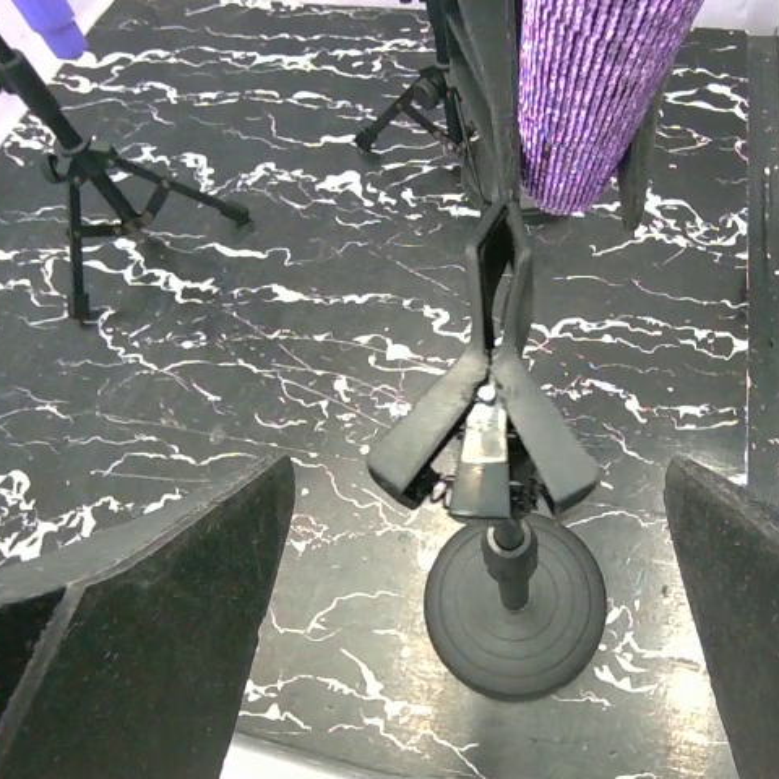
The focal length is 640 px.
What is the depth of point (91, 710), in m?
0.072
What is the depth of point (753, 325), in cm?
47.9
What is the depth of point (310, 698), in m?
0.369
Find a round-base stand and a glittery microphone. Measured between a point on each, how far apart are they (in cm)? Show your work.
Round-base stand: at (510, 656), depth ≈ 36.4 cm
Glittery microphone: at (598, 57), depth ≈ 14.5 cm
Gap in the image plane ≈ 22.8 cm
Depth gap = 36.4 - 14.5 = 21.9 cm
Straight-line distance = √(gap in the image plane² + depth gap²) = √(22.8² + 21.9²) = 31.6 cm
